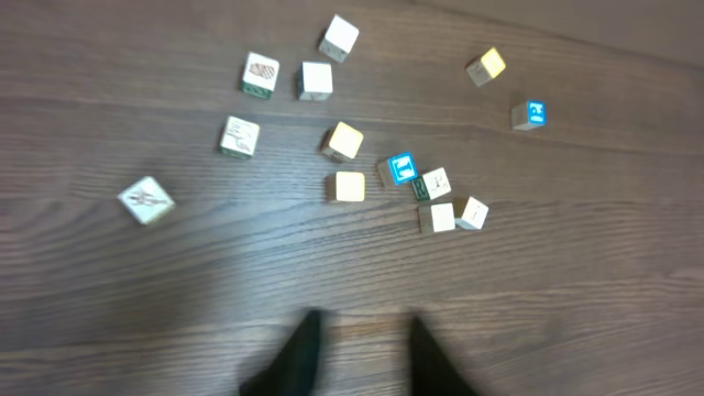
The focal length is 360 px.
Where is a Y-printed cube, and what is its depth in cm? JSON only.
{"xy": [145, 198], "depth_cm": 30.0}
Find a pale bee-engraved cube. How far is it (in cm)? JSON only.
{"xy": [470, 209], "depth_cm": 42.4}
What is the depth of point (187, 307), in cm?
33.3
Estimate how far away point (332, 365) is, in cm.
37.9
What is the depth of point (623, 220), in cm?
56.9
